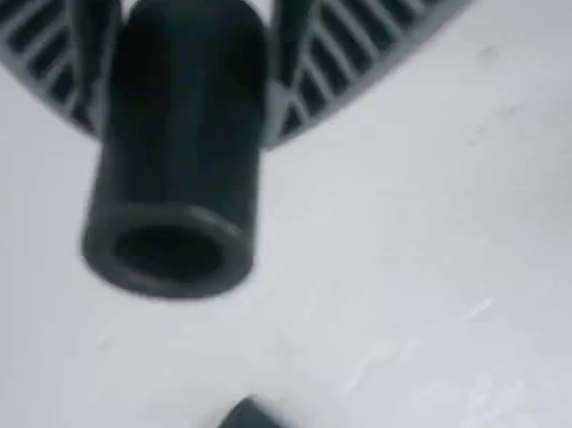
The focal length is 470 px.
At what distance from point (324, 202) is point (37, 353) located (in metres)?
0.186

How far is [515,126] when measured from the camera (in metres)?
0.285

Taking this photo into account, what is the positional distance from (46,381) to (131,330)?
0.184ft

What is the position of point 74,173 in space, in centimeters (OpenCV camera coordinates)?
(-11.5, -2.2, 25.5)

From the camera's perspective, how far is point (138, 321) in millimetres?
273

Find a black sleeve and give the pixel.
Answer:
(175, 151)

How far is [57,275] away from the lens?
0.263 m

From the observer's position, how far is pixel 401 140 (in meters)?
0.278

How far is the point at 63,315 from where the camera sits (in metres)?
0.267

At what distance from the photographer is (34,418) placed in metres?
0.274

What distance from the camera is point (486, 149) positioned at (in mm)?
285

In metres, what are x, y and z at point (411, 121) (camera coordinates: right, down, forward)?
(0.074, -0.054, 0.277)

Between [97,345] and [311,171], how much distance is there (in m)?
0.160

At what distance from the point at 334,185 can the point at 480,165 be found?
0.092 meters

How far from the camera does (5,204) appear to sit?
0.254 meters
